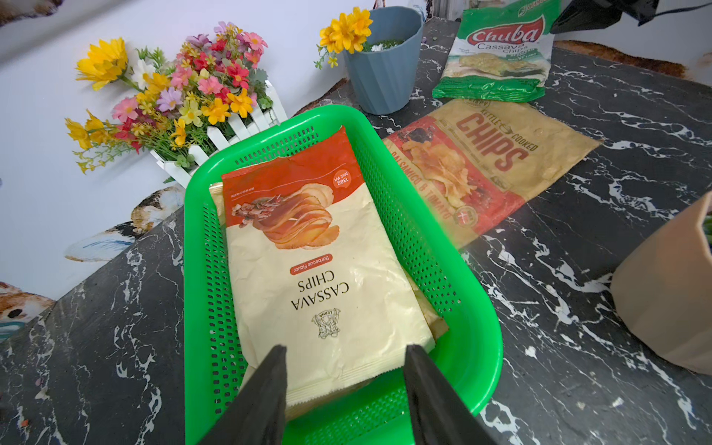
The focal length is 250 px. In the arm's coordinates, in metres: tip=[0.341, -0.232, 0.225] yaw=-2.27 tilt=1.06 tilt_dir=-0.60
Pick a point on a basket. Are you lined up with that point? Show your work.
Basket: at (216, 369)
Going straight down, the gripper lands at: (378, 377)
Error right in the picture ≈ -0.147 m
Error up in the picture ≈ 0.006 m
Picture right, in the arm's axes = (cos(yaw), sin(yaw)) = (cos(-2.27), sin(-2.27)) = (-0.644, -0.765)
Picture up, in the arm's axes = (-sin(yaw), cos(yaw)) = (0.765, -0.644)
Move = error right × picture right + error up × picture up = -0.147 × (-0.644, -0.765) + 0.006 × (0.765, -0.644) = (0.099, 0.109) m
Target = tip + move = (0.341, -0.232) + (0.099, 0.109) = (0.440, -0.123) m
Distance to move = √(0.099² + 0.109²) = 0.147 m
Lined up (within 0.02 m)? 0.147 ≥ 0.02, so no
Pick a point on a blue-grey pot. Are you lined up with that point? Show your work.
Blue-grey pot: at (382, 73)
Going straight down, the gripper lands at: (378, 377)
Error right in the picture ≈ 0.036 m
Error up in the picture ≈ 0.394 m
Picture right, in the arm's axes = (cos(yaw), sin(yaw)) = (cos(-2.27), sin(-2.27)) = (-0.644, -0.765)
Picture up, in the arm's axes = (-sin(yaw), cos(yaw)) = (0.765, -0.644)
Move = error right × picture right + error up × picture up = 0.036 × (-0.644, -0.765) + 0.394 × (0.765, -0.644) = (0.278, -0.281) m
Target = tip + move = (0.341, -0.232) + (0.278, -0.281) = (0.619, -0.513) m
Distance to move = √(0.278² + (-0.281)²) = 0.395 m
Lined up (within 0.02 m)? 0.395 ≥ 0.02, so no
